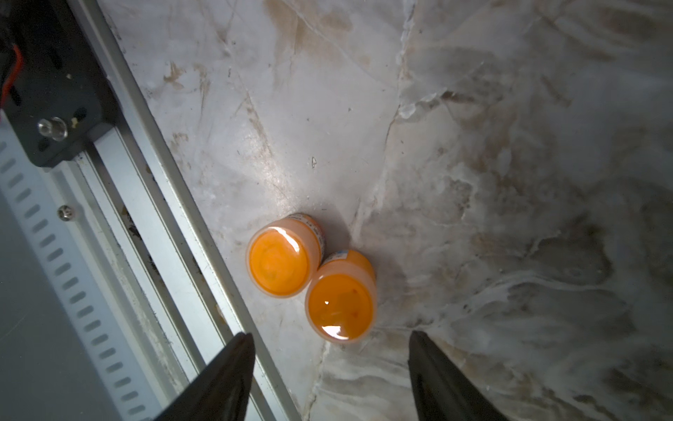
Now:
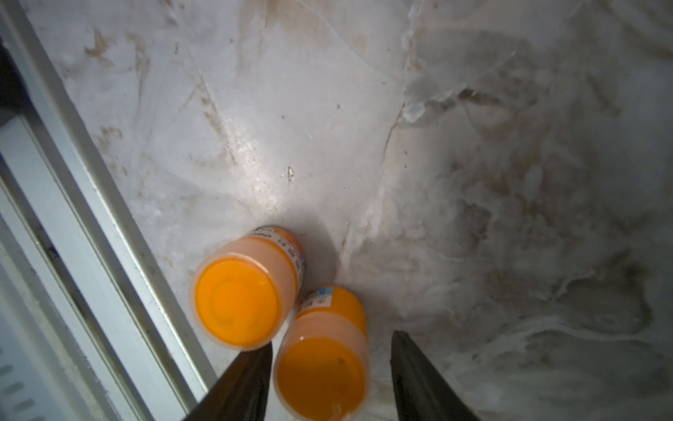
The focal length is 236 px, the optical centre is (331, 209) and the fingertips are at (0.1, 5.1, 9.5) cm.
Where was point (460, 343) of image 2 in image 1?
[453, 295]
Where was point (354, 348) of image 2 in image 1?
[365, 283]
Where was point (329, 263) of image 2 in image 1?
[344, 231]
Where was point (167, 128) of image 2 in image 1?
[221, 132]
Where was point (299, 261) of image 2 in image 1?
[321, 238]
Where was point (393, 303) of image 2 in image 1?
[396, 263]
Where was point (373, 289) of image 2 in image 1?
[380, 252]
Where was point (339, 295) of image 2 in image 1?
[352, 254]
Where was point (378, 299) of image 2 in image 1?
[384, 260]
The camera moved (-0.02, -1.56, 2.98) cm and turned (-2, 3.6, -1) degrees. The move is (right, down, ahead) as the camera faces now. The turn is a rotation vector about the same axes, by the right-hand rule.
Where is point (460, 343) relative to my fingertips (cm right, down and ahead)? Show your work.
Match in image 1: (453, 295)
Lens distortion: small
With the camera's turn undone = (453, 295) rotated by (2, -3.6, 1) degrees = (432, 285)
Shift in y = 285 - 343 = -58 px
Pixels from centre = 285 - 209 = 76 px
Depth = (focal length * move down - pixels from centre * move ahead) / shift = (236 * (-1.56) - 76 * 2.98) / (-58) = (-368.16 - 226.48) / (-58) = -594.64 / (-58) = 10.3 cm
Right of the camera: about 5.7 cm
Down from the camera: about 5.5 cm
From the fingertips = (right, down, depth) - fingertips = (5.7, 5.5, 10.3) - (0.1, 5.1, 9.5) = (5.6, 0.4, 0.8) cm
Between the fingers? no
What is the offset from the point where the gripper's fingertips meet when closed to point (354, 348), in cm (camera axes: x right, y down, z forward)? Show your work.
Match in image 1: (365, 283)
Lens distortion: small
With the camera's turn undone = (365, 283) rotated by (2, -3.6, 1) degrees = (349, 274)
Shift in y = 274 - 348 = -74 px
Pixels from centre = 274 - 209 = 65 px
Depth = (focal length * move down - pixels from centre * move ahead) / shift = (236 * (-1.56) - 65 * 2.98) / (-74) = (-368.16 - 193.7) / (-74) = -561.86 / (-74) = 7.6 cm
Right of the camera: about 0.7 cm
Down from the camera: about 4.2 cm
From the fingertips = (right, down, depth) - fingertips = (0.7, 4.2, 7.6) - (0.1, 5.1, 9.5) = (0.6, -0.9, -1.9) cm
Between the fingers? maybe
